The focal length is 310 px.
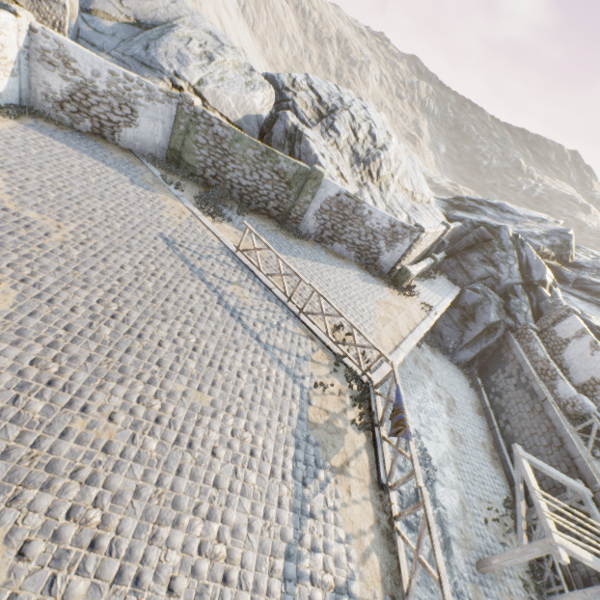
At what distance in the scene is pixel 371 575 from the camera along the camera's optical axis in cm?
572

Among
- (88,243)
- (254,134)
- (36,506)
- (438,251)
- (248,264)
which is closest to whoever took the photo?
(36,506)

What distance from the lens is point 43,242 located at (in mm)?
7882

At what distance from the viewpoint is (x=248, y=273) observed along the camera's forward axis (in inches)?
441

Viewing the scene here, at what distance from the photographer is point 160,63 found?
13.8 m

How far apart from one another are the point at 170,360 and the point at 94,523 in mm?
3206

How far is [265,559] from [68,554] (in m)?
2.91

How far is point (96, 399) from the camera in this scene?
18.8 feet

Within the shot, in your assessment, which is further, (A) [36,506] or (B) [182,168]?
(B) [182,168]

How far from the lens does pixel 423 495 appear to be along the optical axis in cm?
610

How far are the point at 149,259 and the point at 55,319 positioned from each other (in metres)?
3.25

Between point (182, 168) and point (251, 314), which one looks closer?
point (251, 314)

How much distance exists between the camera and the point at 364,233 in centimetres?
1585

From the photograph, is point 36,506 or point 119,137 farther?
point 119,137

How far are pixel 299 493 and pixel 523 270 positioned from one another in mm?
22610

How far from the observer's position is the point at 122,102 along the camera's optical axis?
12988 mm

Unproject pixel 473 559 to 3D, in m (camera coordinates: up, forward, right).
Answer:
(-8.96, 10.65, 5.96)

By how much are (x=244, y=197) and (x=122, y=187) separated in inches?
216

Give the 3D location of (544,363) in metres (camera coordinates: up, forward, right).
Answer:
(-3.45, 16.99, 13.35)

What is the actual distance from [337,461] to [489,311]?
17589 mm

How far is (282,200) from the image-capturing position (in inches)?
598

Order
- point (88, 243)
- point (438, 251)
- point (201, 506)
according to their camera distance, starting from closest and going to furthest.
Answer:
1. point (201, 506)
2. point (88, 243)
3. point (438, 251)

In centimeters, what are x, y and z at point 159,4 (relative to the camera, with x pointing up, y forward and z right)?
(1552, 1622, -738)
